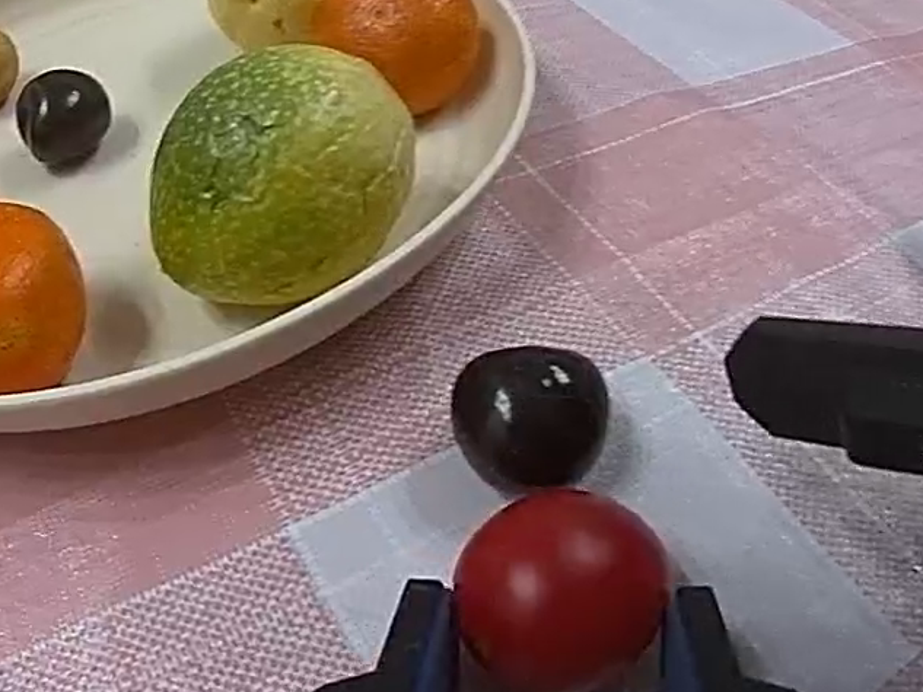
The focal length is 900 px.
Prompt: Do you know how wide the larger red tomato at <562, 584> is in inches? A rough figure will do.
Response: around 1 inch

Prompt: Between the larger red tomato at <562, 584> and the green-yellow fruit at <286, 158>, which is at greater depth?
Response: the green-yellow fruit

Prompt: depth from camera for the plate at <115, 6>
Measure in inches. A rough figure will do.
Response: around 9 inches

